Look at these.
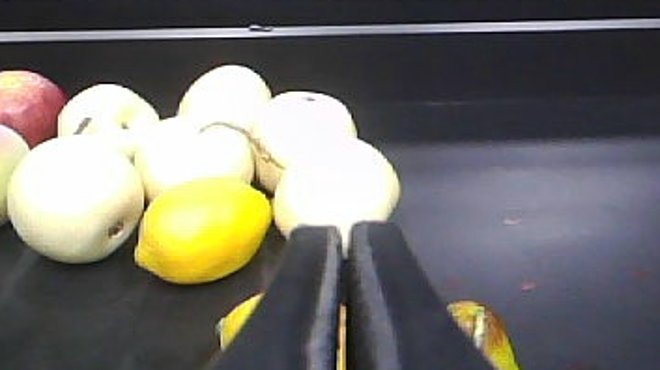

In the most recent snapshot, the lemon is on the left.
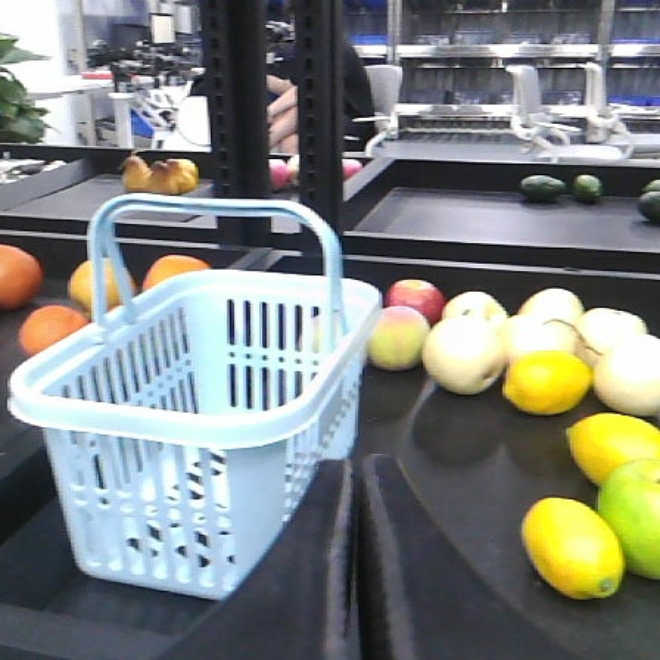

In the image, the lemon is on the right.
